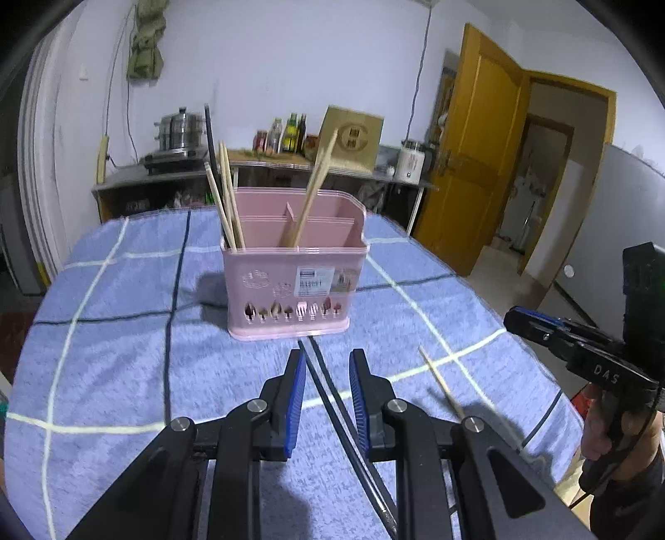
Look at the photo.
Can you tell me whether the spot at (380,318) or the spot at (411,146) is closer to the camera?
spot at (380,318)
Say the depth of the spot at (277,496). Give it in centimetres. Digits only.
14.7
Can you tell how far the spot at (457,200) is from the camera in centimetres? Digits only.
151.0
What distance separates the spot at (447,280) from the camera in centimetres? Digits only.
45.0
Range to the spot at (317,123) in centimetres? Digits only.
133.9
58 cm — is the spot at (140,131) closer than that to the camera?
No
